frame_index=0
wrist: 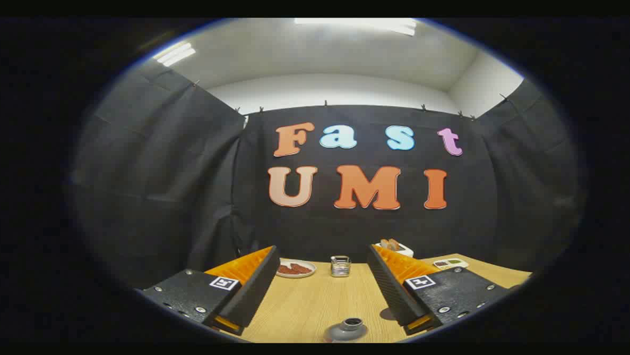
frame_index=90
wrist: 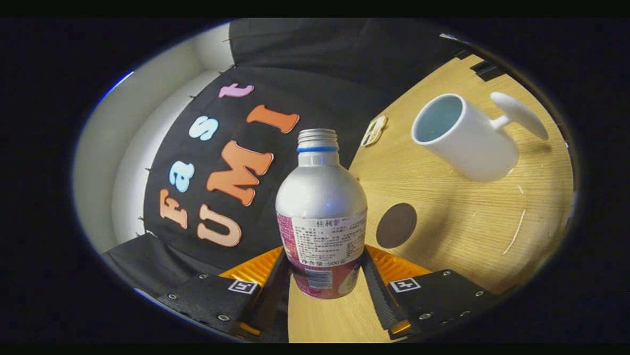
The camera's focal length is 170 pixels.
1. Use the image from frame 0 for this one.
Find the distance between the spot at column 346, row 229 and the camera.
78 cm
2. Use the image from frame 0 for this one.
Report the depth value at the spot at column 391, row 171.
80 cm
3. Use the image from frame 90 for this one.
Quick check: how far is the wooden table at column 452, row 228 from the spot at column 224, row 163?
82 cm
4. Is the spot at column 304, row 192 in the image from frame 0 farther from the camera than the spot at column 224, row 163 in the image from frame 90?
yes
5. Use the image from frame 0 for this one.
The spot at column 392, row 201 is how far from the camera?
76 cm
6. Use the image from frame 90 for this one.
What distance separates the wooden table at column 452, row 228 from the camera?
14 cm
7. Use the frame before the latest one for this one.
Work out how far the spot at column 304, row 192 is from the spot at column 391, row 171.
45 cm
